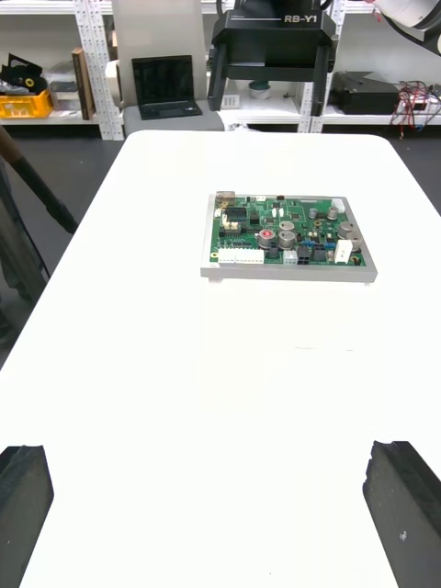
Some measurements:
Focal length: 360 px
Going by depth from the camera, is the spot at pixel (340,566) the nearer one relative to the spot at pixel (401,148)?
yes
Guess how far the spot at pixel (167,384) is from the lens. Tell me briefly.
About 47.0 cm from the camera.
What depth would a depth sensor at the camera report for the spot at pixel (62,511)? Tell me briefly.
I'd estimate 36.5 cm.
How far into the scene is the spot at pixel (352,282), counting from the camera? Tell me briefly.
That's 40.4 cm.
Say the depth of the spot at pixel (72,439). Tell me briefly.
The spot at pixel (72,439) sits about 41.8 cm away.
From the viewpoint of this shot, is the spot at pixel (179,241) under 160 cm away?
yes
need distance the spot at pixel (62,511) to the spot at pixel (340,566)
Tell me briefly.
It comes to 27.8 cm.
